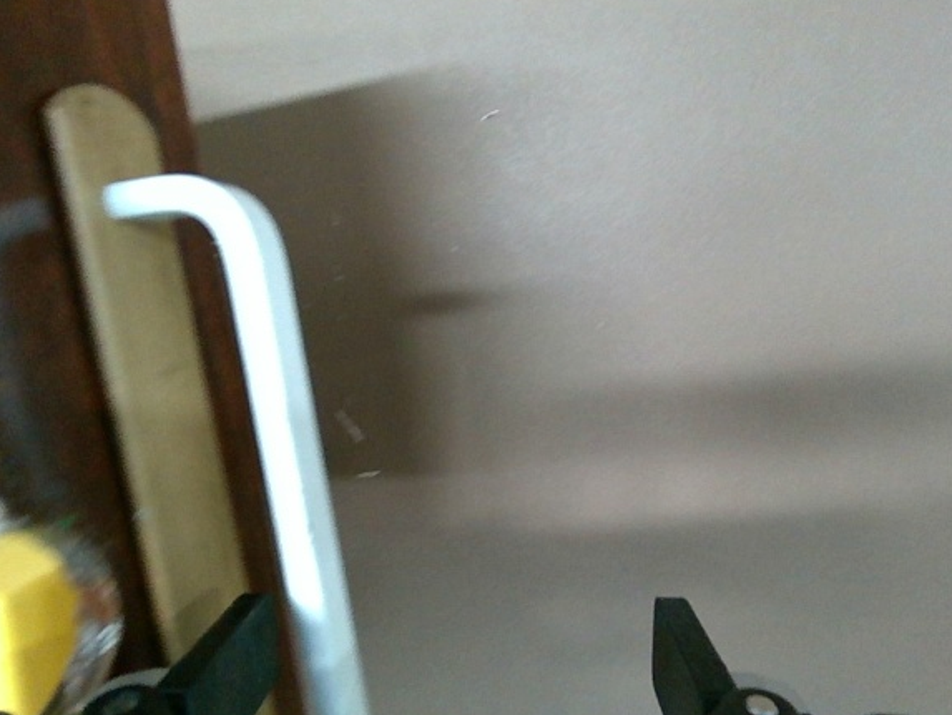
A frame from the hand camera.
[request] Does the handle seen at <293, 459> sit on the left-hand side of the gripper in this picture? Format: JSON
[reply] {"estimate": true}
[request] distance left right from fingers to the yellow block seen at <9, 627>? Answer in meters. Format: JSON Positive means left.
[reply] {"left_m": 0.085}
